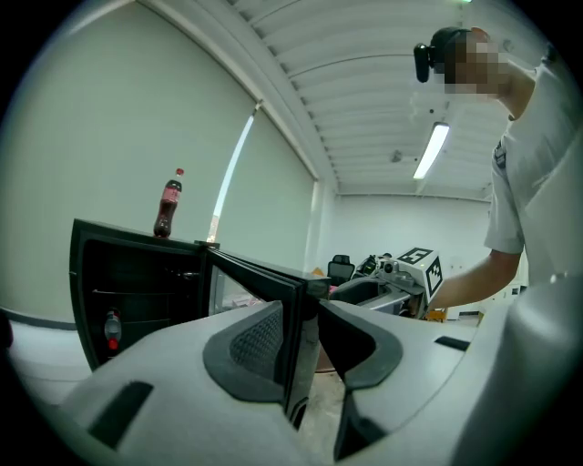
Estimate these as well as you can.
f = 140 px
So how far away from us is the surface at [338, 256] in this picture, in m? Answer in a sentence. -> The surface at [338, 256] lies at roughly 2.48 metres from the camera.
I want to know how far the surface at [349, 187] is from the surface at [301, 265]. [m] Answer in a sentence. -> The 3D distance between the surface at [349, 187] and the surface at [301, 265] comes to 2.32 metres.
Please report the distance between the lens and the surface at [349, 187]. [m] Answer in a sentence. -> Along the camera's viewing axis, the surface at [349, 187] is 3.28 metres out.
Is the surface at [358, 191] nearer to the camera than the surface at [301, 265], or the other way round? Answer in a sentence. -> Comparing the surface at [301, 265] with the surface at [358, 191], the nearer to the camera is the surface at [301, 265].
